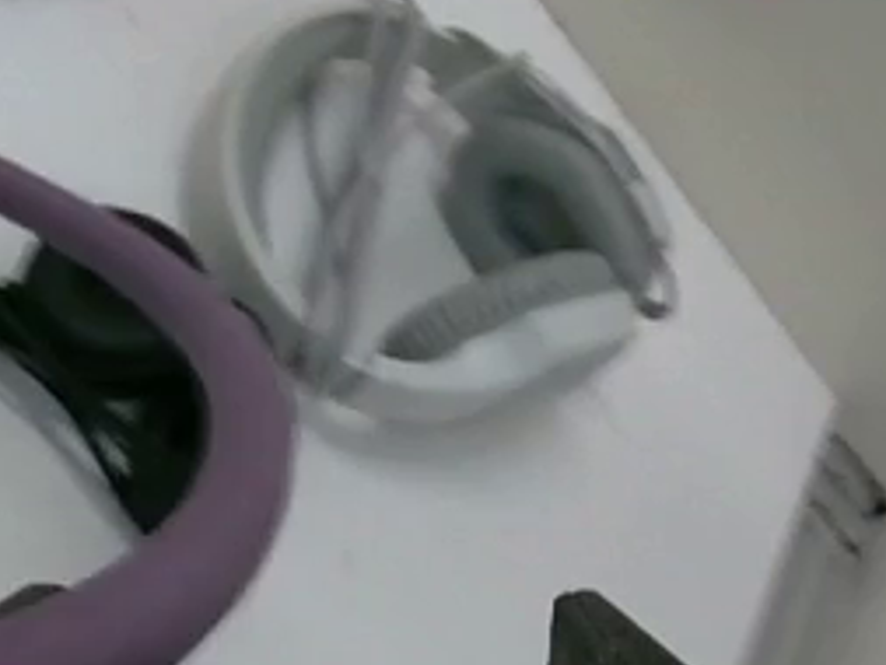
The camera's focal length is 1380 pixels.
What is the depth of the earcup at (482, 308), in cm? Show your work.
Physical size ~ 10.5 cm
Opposite edges: (379, 347), (606, 263)
Size in the image = sqrt((606 - 379)**2 + (347 - 263)**2) = 242 px
Distance = focal length * physical size / size in the image = 1380 * 10.5 / 242 = 59.9 cm
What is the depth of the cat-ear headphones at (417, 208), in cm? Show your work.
Physical size ~ 19.1 cm
Opposite edges: (273, 32), (561, 384)
Size in the image = sqrt((561 - 273)**2 + (384 - 32)**2) = 455 px
Distance = focal length * physical size / size in the image = 1380 * 19.1 / 455 = 57.9 cm
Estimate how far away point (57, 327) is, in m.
0.478
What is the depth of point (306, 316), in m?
0.539
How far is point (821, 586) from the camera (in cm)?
84.6
